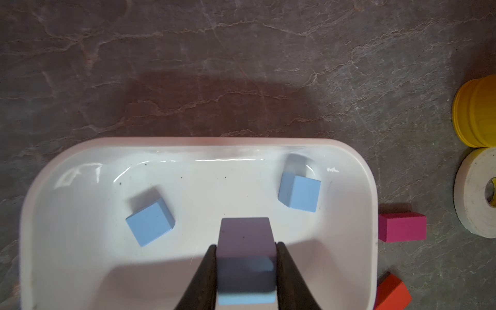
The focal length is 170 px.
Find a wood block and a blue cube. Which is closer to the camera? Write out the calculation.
Wood block: pixel (403, 226), depth ≈ 21.4 cm
Blue cube: pixel (300, 188), depth ≈ 16.7 cm
Comparison: 16.7 < 21.4
Closer: blue cube
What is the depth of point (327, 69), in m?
0.207
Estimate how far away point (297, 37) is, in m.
0.200
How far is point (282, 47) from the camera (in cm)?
19.7
